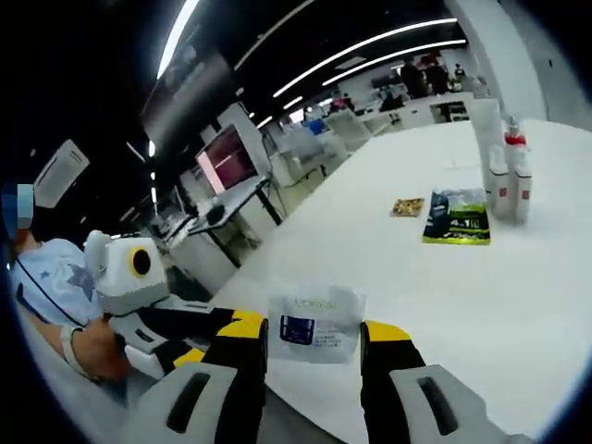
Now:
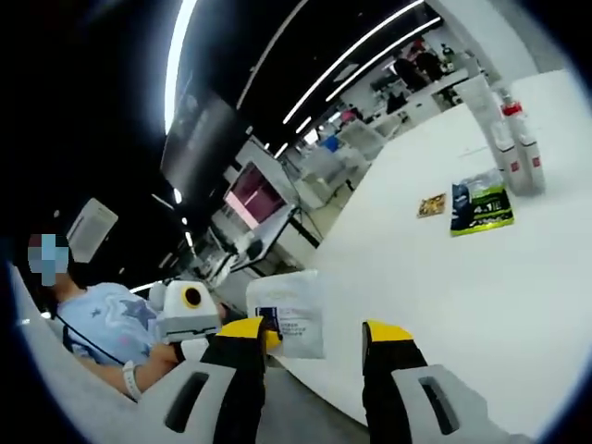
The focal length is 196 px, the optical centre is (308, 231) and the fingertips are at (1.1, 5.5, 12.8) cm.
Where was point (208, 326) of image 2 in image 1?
[156, 299]
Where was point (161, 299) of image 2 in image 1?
[100, 256]
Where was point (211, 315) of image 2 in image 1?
[159, 285]
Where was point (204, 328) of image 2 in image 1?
[152, 301]
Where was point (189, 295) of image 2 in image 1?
[137, 260]
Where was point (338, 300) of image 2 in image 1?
[292, 281]
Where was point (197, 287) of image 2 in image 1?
[147, 249]
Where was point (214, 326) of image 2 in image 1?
[162, 298]
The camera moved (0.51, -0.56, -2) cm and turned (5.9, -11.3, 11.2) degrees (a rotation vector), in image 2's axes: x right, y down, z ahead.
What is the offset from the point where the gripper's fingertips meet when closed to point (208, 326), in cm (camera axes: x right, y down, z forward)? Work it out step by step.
Match in image 1: (156, 299)
Lens distortion: too large to triangulate
Depth by eye ≈ 19.0 cm
Right of the camera ≈ -11.8 cm
Down from the camera ≈ 11.3 cm
From the fingertips = (right, down, depth) - fingertips = (-11.8, 11.3, 19.0) - (1.1, 5.5, 12.8) = (-12.9, 5.8, 6.2) cm
Is that point where the fingertips would close? no
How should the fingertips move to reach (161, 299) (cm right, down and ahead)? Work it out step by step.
Match in image 1: (100, 256)
Lens distortion: too large to triangulate
Depth by eye ≈ 17.5 cm
Right of the camera ≈ -17.6 cm
Down from the camera ≈ 8.1 cm
From the fingertips = (right, down, depth) - fingertips = (-17.6, 8.1, 17.5) - (1.1, 5.5, 12.8) = (-18.7, 2.6, 4.7) cm
Is that point where the fingertips would close? no
